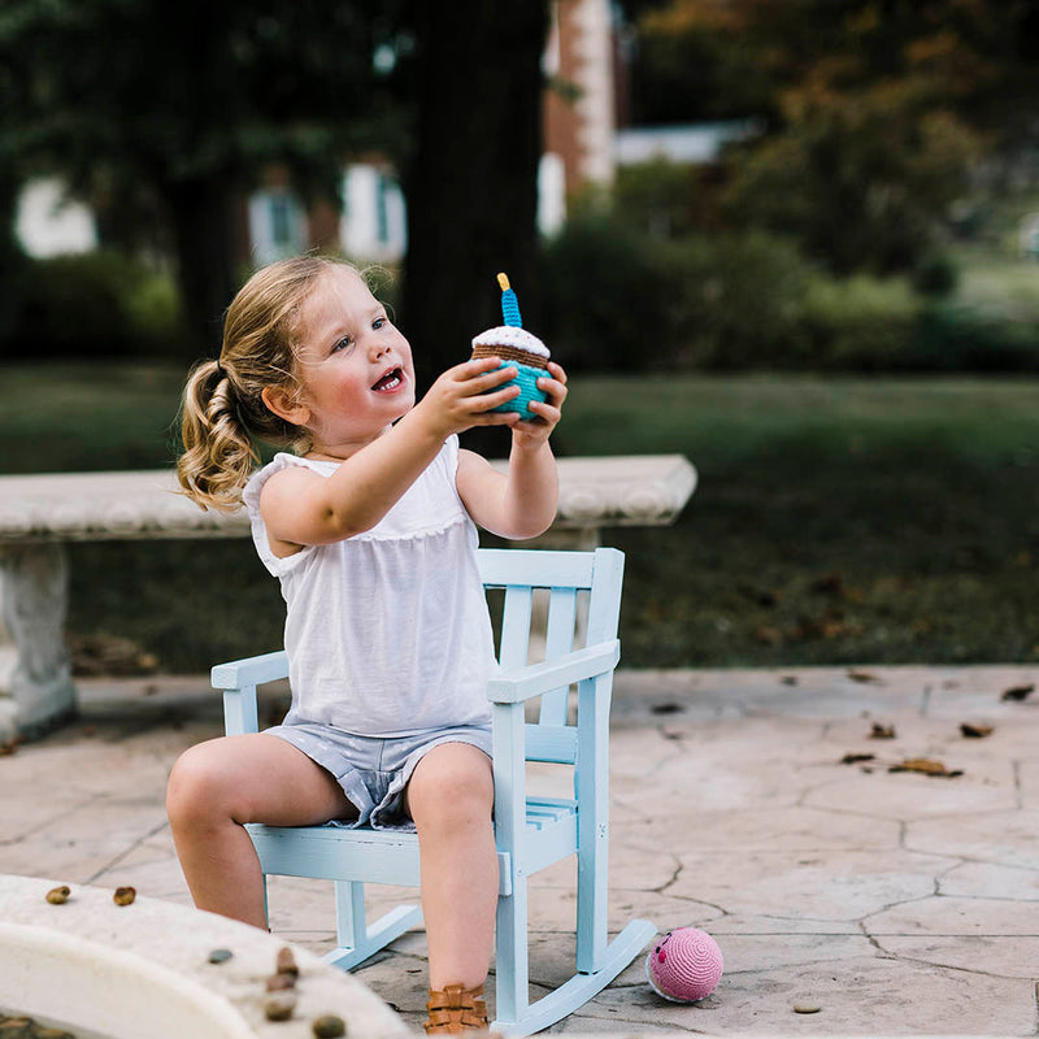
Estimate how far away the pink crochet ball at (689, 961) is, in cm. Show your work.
Edges: (645, 965), (724, 965)
Real size ≈ 14.6 cm
Size in pixels = 724 - 645 = 79 px
Focal length ≈ 1510 px
Depth = focal length * real size / size in pixels = 1510 * 14.6 / 79 = 279.1 cm
